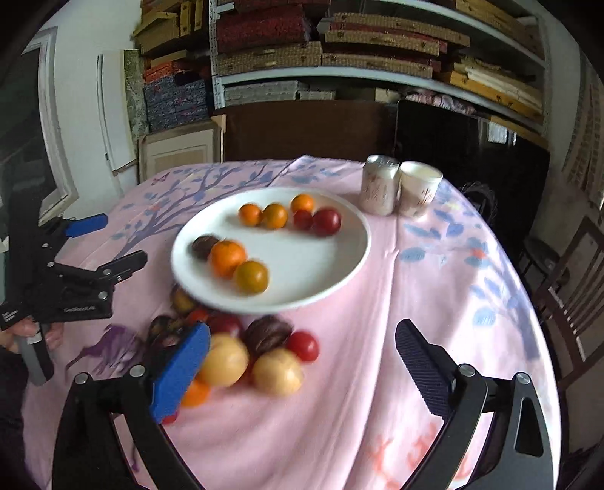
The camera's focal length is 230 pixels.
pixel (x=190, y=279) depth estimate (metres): 0.244
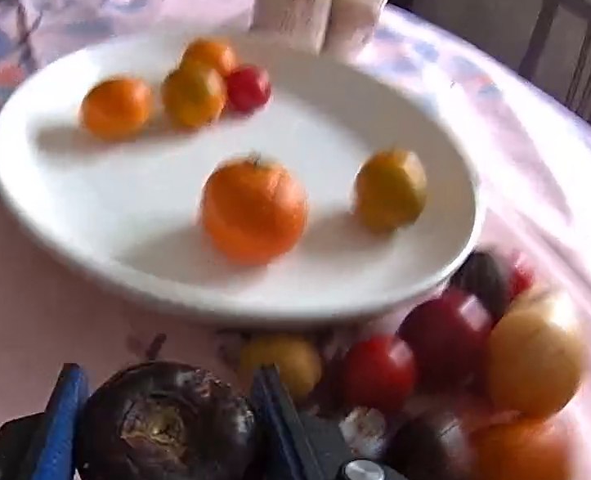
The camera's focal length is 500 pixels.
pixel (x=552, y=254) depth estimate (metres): 0.289
